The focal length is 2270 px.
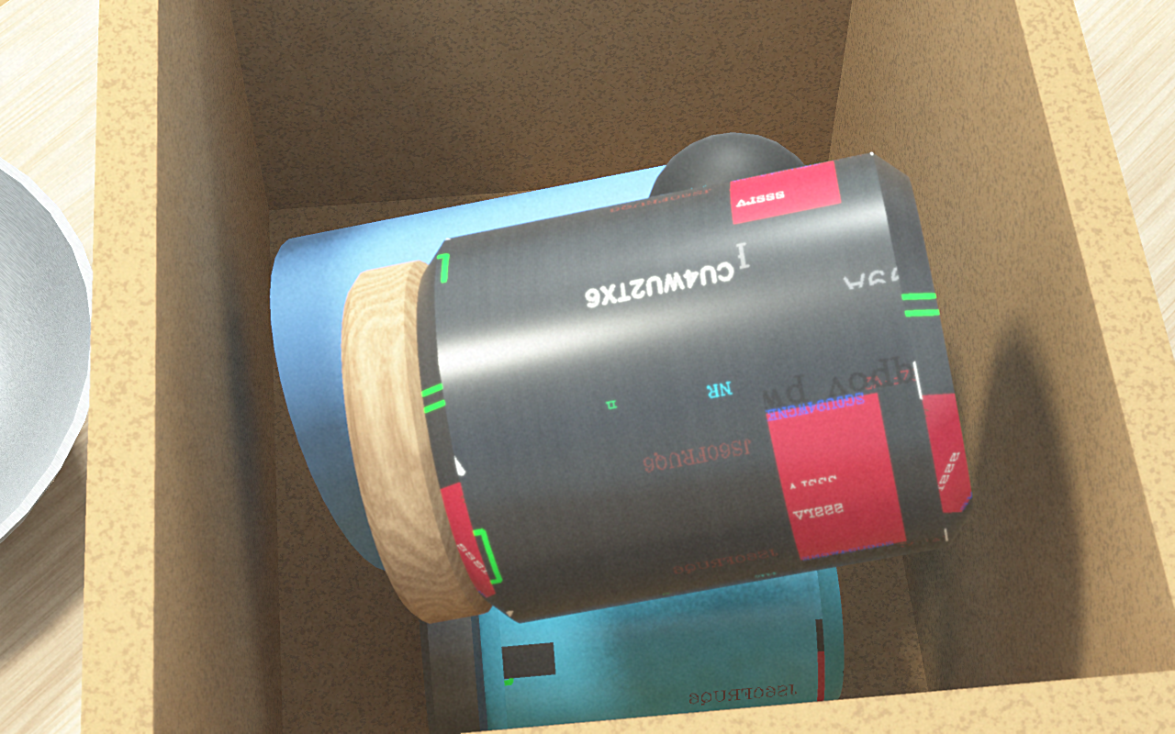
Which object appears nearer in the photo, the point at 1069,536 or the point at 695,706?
the point at 1069,536

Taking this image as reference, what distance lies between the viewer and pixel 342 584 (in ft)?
2.094

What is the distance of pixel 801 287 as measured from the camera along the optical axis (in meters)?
0.414

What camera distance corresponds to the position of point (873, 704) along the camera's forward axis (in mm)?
384

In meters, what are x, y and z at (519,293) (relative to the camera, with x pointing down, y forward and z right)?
(-0.014, 0.426, -0.013)

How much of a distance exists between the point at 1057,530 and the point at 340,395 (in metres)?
0.168

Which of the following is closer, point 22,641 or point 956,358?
point 956,358

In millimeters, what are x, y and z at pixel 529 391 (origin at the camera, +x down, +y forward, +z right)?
(4, 418, -11)

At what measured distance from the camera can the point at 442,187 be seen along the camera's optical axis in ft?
2.321

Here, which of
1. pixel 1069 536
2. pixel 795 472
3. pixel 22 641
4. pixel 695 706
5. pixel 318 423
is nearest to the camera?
pixel 795 472

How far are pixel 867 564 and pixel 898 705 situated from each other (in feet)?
0.852

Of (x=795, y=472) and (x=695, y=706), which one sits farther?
(x=695, y=706)

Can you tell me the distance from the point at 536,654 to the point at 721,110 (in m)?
0.200

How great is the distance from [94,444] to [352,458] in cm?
12.4

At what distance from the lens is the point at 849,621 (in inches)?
24.90

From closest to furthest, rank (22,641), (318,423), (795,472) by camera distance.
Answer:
(795,472)
(318,423)
(22,641)

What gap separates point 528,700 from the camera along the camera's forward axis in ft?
1.870

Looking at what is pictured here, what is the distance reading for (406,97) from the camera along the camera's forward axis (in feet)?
2.196

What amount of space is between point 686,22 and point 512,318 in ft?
0.823

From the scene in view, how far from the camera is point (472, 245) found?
0.442 metres

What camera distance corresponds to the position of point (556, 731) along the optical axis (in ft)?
1.250

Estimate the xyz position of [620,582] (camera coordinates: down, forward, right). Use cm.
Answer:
(4.1, 43.4, 0.6)

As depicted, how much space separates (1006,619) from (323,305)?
0.174m
